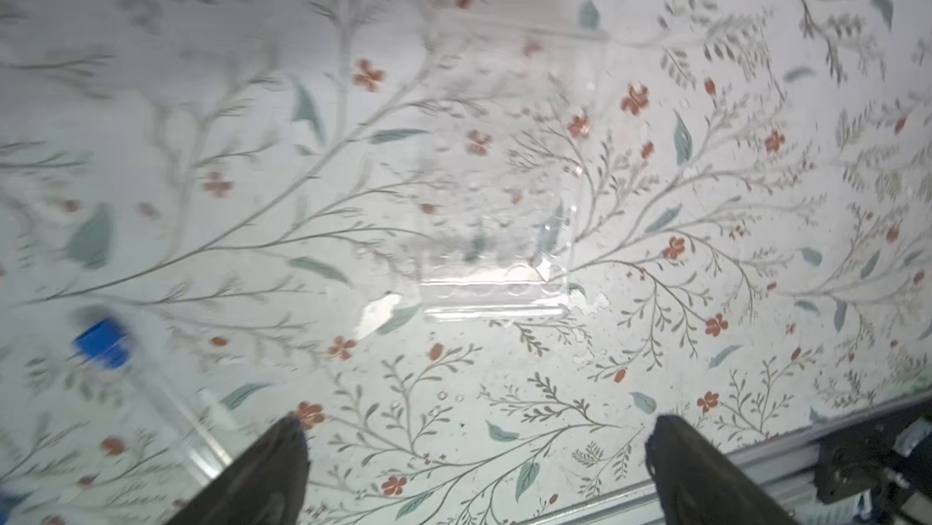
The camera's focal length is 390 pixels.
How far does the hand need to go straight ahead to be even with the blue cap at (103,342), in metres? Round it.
0.08m
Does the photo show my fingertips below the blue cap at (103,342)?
yes
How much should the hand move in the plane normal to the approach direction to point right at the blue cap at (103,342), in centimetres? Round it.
left 18cm, down 5cm
